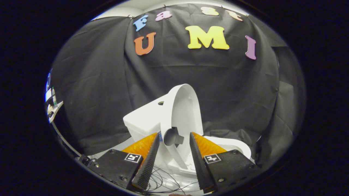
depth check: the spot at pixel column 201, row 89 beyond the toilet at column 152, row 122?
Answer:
Yes
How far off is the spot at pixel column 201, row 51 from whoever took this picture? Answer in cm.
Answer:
71.8 cm
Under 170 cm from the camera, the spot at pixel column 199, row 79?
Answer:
Yes
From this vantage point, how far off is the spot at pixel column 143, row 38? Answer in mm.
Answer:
770 mm
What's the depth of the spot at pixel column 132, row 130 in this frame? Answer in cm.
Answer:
24.1 cm
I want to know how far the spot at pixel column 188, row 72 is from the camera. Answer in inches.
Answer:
34.0 in
